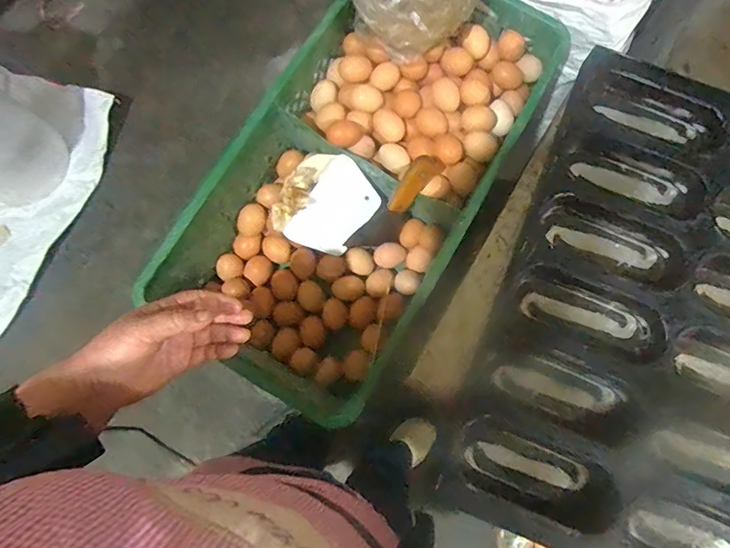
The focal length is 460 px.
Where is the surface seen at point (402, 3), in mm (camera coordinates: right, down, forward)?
(50, -347, 565)

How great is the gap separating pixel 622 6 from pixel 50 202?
150.1 centimetres

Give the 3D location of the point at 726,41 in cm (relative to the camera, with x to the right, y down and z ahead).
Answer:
(53.4, -34.5, 61.0)

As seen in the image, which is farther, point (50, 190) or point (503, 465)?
point (50, 190)

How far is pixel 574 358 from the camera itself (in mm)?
545

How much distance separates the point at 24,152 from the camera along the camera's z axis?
4.066 ft

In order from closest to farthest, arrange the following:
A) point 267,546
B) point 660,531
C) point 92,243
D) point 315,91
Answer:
1. point 267,546
2. point 660,531
3. point 315,91
4. point 92,243

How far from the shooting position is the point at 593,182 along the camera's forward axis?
22.66 inches

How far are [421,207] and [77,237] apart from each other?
1.065 metres

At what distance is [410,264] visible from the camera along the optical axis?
73.6cm

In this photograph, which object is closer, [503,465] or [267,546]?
[267,546]

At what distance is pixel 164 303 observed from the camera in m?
0.433

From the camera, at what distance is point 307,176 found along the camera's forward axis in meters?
0.697

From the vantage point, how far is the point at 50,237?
133.6 cm

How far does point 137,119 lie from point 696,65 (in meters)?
1.412

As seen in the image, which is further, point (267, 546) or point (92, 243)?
point (92, 243)

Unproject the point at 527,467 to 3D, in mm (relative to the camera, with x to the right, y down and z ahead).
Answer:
(192, 224, 529)

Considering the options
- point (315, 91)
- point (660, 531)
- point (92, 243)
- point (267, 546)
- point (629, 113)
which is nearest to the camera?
point (267, 546)

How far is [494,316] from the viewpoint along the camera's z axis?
1.863ft

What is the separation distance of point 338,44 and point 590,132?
399mm

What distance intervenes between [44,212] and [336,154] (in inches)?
43.48

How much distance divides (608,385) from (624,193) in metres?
0.248

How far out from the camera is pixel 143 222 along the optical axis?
1374 millimetres
